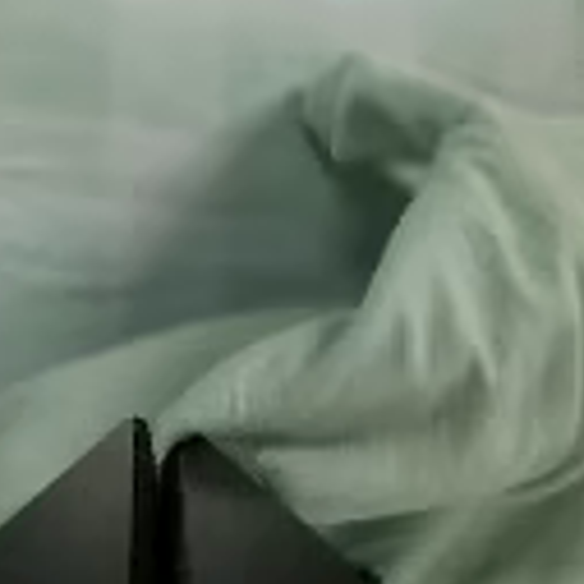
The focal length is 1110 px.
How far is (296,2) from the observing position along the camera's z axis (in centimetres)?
36.3

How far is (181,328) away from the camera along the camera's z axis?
31.3 cm

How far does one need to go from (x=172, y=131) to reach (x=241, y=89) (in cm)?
3.0

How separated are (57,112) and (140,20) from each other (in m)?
0.043

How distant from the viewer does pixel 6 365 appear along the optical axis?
28.3 centimetres

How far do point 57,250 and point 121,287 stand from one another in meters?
0.021

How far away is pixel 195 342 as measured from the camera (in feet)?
1.022

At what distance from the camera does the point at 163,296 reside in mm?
315

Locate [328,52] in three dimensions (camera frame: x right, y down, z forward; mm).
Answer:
(12, -79, 366)

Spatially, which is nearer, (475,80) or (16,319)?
(16,319)

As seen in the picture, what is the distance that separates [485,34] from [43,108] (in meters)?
0.182

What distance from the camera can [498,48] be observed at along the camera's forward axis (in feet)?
1.361

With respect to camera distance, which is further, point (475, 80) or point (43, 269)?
point (475, 80)

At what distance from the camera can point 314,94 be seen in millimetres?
355

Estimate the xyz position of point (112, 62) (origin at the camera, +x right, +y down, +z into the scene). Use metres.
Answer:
(-0.052, -0.067, 0.318)

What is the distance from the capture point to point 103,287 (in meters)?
0.303

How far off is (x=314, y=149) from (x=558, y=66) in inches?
4.98

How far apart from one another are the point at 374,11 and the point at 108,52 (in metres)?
0.107

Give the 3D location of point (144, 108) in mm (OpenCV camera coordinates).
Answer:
(-43, -54, 322)

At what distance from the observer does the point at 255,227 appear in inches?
13.28
